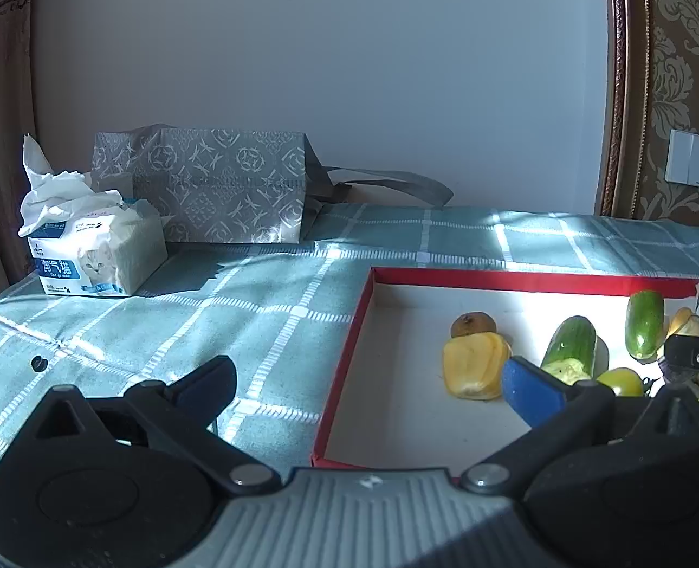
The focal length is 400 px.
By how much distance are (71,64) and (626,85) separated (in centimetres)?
112.3

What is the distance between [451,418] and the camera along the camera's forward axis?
0.215m

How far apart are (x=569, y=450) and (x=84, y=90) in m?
1.033

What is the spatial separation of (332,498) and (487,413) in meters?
0.183

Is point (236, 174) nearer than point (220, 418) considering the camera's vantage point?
No

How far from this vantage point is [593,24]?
469mm

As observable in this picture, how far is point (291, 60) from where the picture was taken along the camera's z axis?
614 millimetres

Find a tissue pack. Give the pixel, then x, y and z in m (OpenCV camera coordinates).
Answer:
[93, 252], at (-0.238, -0.025, 0.320)

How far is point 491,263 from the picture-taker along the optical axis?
1.233 feet

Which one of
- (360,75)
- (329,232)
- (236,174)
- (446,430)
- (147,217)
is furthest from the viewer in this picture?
(360,75)

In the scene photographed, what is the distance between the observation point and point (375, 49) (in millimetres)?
580

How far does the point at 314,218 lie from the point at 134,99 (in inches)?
21.99

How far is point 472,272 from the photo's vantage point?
30.6cm

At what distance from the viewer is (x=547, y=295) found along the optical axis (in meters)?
0.298

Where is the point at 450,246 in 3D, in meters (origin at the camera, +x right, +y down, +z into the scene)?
(0.107, -0.039, 0.420)

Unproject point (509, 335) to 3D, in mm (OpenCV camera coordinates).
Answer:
(114, 38, 273)

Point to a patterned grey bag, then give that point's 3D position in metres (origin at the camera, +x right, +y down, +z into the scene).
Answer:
(209,187), at (-0.157, -0.105, 0.423)

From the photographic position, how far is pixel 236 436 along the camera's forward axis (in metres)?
0.212

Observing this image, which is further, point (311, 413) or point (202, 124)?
point (202, 124)
